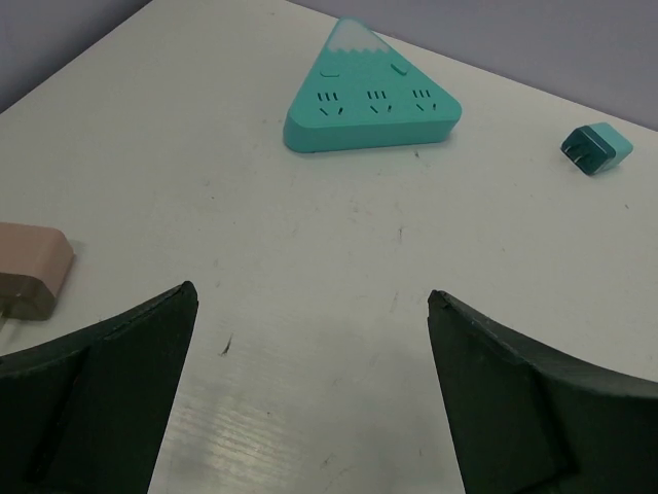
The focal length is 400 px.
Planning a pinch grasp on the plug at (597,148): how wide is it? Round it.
Around 5 centimeters
